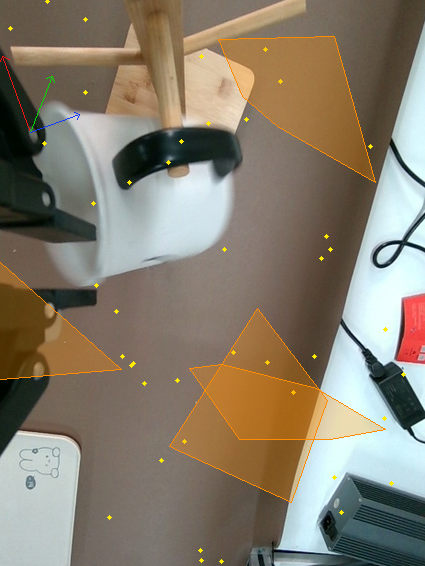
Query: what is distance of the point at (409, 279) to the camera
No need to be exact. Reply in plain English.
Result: It's 541 millimetres away.
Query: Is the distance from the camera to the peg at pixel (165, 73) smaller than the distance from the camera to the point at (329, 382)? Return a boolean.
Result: true
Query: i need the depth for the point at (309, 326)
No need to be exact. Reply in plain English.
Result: It's roughly 540 millimetres from the lens.
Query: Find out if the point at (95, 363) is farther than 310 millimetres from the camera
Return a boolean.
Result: true
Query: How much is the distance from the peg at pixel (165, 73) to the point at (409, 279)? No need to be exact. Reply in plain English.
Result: I get 508 millimetres.
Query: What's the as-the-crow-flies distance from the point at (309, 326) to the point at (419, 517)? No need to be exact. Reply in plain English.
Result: I get 391 millimetres.
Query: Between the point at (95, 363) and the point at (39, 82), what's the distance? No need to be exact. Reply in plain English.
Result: It's about 381 millimetres.
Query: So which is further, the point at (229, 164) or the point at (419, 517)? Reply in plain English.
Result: the point at (419, 517)
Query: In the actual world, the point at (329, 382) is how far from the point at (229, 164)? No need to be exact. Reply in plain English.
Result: Straight line: 491 millimetres.
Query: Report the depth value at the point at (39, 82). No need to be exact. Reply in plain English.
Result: About 432 millimetres from the camera.
